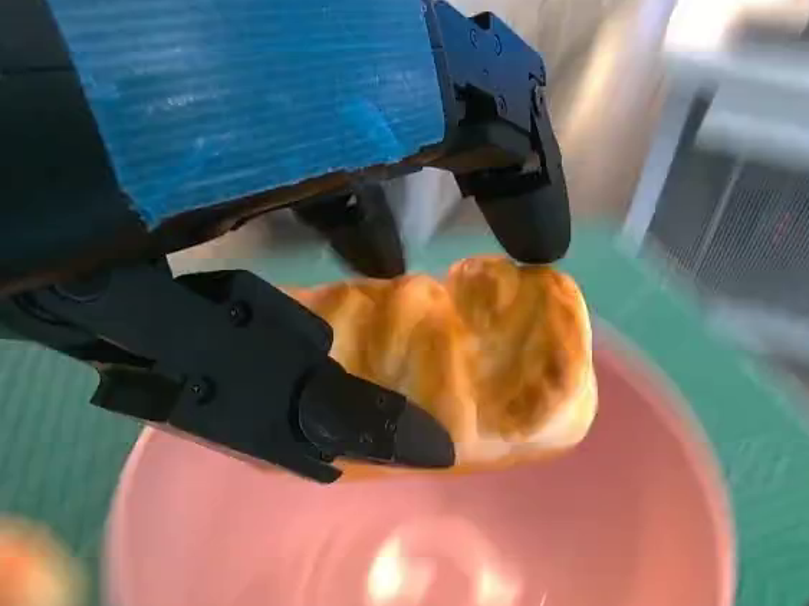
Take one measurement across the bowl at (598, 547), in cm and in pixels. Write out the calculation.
True size ≈ 20.1 cm
Opposite edges: (117, 493), (724, 493)
Apparent size = 724 - 117 = 607 px
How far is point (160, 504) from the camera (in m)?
0.176
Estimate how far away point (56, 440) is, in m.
0.285
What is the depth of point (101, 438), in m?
0.289
